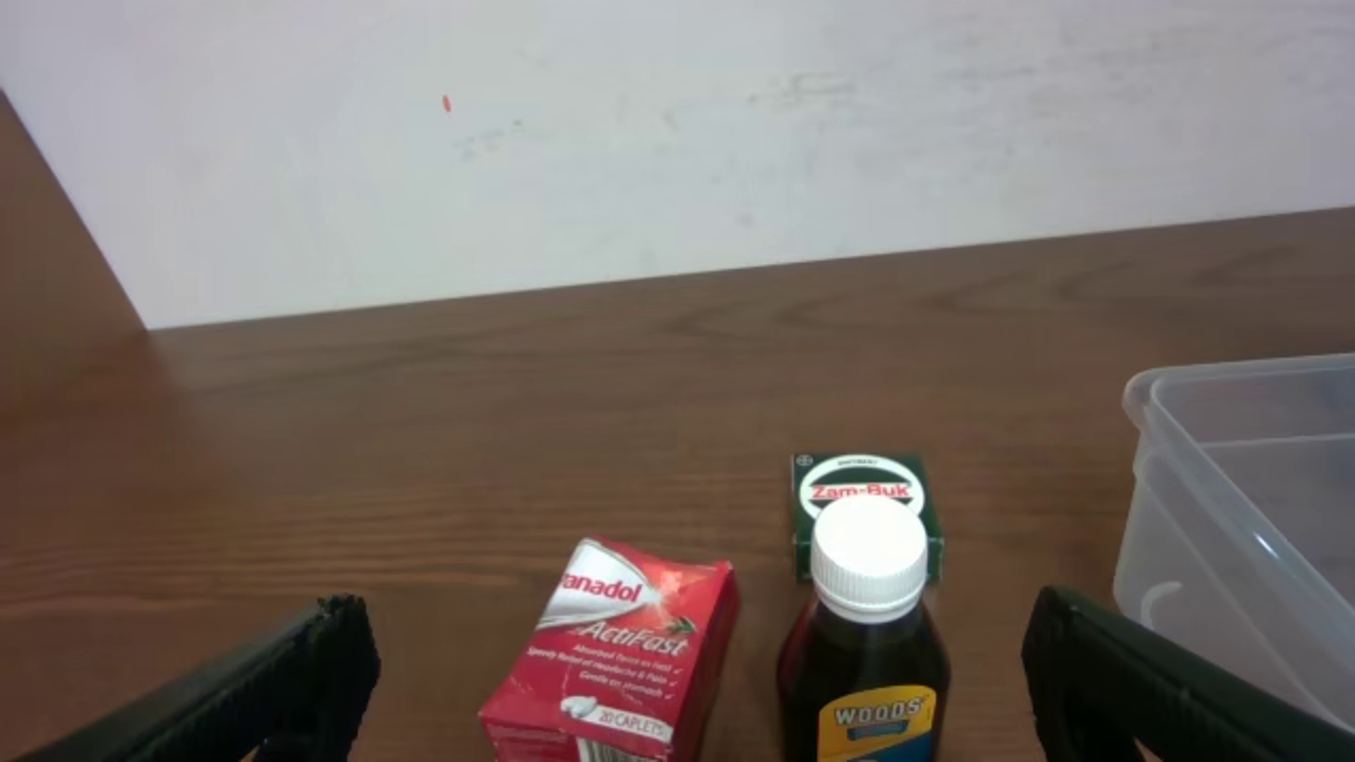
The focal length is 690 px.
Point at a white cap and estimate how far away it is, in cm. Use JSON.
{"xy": [869, 551], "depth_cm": 17.8}
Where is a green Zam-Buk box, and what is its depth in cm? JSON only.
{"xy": [830, 477], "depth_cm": 32.8}
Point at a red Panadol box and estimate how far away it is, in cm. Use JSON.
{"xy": [604, 697], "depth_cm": 23.5}
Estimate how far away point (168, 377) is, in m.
0.576
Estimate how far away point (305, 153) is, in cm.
56.6
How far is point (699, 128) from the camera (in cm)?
54.8
